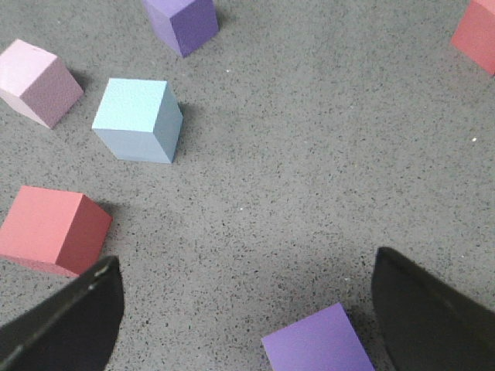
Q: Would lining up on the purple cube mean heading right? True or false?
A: true
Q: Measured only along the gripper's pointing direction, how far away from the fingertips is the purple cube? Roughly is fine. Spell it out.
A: four inches
